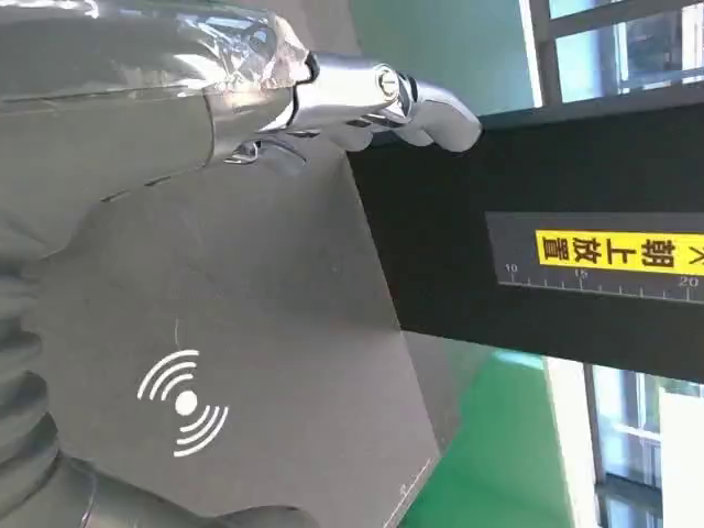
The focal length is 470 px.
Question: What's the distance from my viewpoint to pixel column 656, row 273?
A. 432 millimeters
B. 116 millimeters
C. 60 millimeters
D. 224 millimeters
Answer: D. 224 millimeters

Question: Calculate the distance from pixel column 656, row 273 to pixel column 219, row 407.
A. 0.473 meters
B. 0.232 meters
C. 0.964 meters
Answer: B. 0.232 meters

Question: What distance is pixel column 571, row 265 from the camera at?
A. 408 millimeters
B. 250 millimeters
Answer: B. 250 millimeters

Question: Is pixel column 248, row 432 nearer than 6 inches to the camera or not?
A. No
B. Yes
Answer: A. No

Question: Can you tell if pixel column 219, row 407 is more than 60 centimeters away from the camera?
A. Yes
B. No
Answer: B. No

